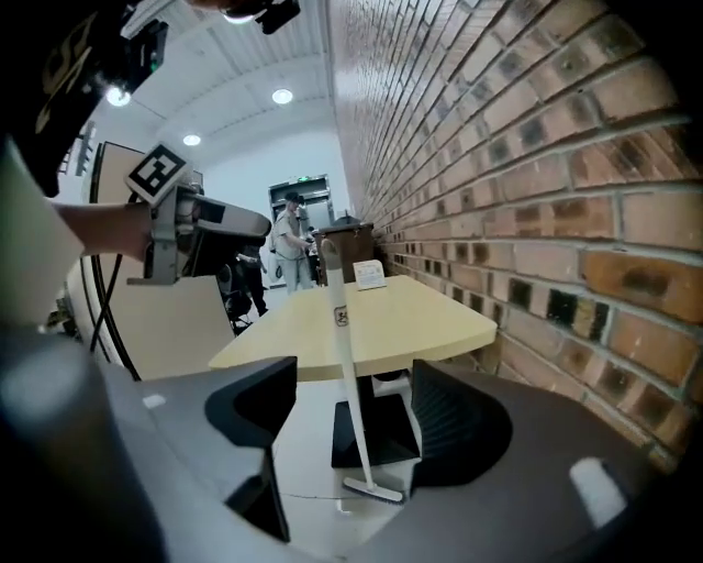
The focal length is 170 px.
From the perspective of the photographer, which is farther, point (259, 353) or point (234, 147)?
point (234, 147)

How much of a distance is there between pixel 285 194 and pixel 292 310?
523.9 cm

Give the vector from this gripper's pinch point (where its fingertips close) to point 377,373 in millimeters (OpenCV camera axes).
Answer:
(44, 106, 146)

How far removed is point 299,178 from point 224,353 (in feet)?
17.678

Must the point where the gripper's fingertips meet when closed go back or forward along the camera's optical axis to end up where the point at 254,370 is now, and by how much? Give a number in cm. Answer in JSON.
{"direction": "back", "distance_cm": 4.5}

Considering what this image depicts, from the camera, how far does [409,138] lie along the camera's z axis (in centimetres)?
46.5

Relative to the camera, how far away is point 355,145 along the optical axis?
5.205ft

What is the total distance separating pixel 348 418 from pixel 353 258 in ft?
3.146

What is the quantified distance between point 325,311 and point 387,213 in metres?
0.760

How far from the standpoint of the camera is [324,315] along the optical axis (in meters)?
0.474

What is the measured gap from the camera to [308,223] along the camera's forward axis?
4867mm

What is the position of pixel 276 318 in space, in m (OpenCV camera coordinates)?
(-0.253, 0.130, 0.495)

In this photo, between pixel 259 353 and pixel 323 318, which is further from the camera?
pixel 323 318

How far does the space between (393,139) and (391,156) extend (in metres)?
0.092

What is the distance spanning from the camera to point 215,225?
136mm

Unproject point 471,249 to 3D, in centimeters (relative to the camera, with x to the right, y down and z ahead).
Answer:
(26.3, -6.5, 32.5)

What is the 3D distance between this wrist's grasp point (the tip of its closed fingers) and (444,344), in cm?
22.5

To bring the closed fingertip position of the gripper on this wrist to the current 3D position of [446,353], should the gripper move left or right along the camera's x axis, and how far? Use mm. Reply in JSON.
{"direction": "right", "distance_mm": 168}

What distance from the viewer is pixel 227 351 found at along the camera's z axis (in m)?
0.305

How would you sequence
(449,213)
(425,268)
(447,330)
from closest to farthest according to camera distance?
(447,330), (449,213), (425,268)

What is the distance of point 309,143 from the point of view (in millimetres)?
4168

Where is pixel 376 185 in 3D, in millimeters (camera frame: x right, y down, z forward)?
(154, -669, 1104)

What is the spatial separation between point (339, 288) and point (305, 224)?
5153 millimetres

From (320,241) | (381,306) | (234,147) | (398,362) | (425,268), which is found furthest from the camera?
(234,147)

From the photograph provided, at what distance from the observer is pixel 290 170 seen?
14.311 ft

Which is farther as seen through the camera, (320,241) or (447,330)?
(320,241)

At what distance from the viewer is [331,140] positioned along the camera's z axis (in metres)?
4.174
